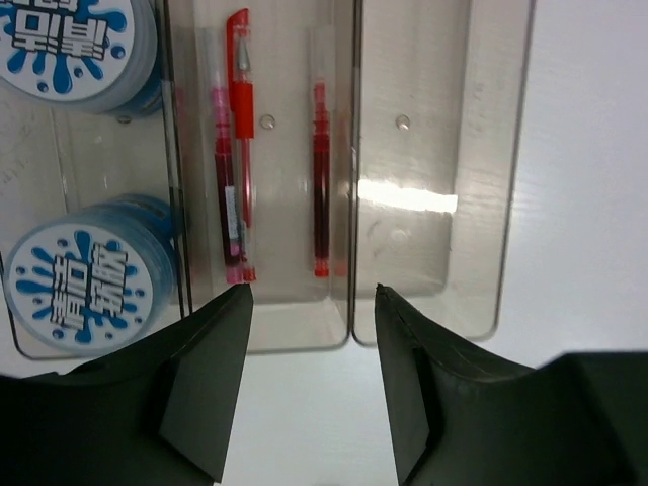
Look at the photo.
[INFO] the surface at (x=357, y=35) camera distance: 22cm
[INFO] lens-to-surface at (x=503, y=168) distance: 25cm
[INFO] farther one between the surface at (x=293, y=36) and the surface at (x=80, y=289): The surface at (x=293, y=36)
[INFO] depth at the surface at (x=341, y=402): 28cm
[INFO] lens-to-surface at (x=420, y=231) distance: 26cm
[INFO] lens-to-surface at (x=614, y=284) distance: 28cm
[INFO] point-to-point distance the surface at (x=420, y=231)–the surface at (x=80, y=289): 19cm
